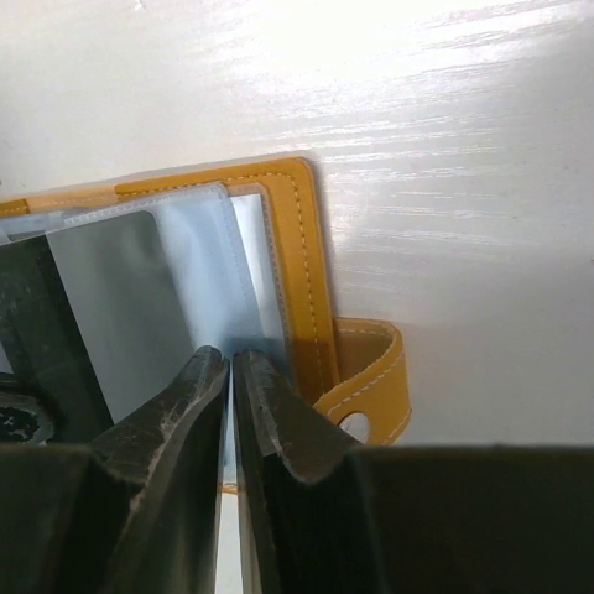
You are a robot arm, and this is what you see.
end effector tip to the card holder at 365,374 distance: 1.6 inches
